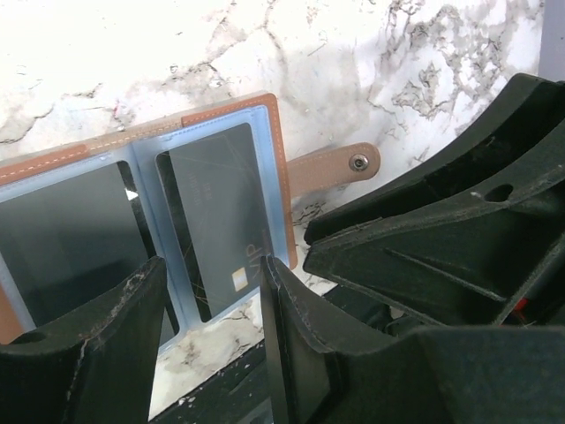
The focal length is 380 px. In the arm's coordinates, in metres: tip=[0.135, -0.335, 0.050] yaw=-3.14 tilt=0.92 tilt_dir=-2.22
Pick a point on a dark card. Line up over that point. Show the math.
Dark card: pixel (69, 230)
Going straight down, the gripper lands at: (177, 249)
Gap right in the image ~ -0.045 m
Gap up in the image ~ 0.015 m
Image right, in the arm's axes = (cos(yaw), sin(yaw)) = (cos(-3.14), sin(-3.14)) = (-1.000, -0.002)
Image up, in the arm's axes = (-sin(yaw), cos(yaw)) = (0.002, -1.000)
Move = gap right * image right + gap up * image up = -0.045 * (-1.000, -0.002) + 0.015 * (0.002, -1.000) = (0.045, -0.015) m
Target = tip + move = (0.135, -0.335) + (0.045, -0.015) = (0.180, -0.350) m
Distance to move = sqrt(0.045**2 + (-0.015)**2) = 0.047 m
Already lined up (within 0.02 m)? 0.047 >= 0.02, so no
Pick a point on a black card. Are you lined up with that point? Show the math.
Black card: pixel (209, 176)
Going straight down, the gripper lands at: (177, 249)
Gap right in the image ~ 0.017 m
Gap up in the image ~ 0.032 m
Image right, in the arm's axes = (cos(yaw), sin(yaw)) = (cos(-3.14), sin(-3.14)) = (-1.000, -0.002)
Image up, in the arm's axes = (-sin(yaw), cos(yaw)) = (0.002, -1.000)
Move = gap right * image right + gap up * image up = 0.017 * (-1.000, -0.002) + 0.032 * (0.002, -1.000) = (-0.017, -0.032) m
Target = tip + move = (0.135, -0.335) + (-0.017, -0.032) = (0.118, -0.367) m
Distance to move = sqrt((-0.017)**2 + (-0.032)**2) = 0.036 m
Lined up (within 0.02 m)? 0.036 >= 0.02, so no
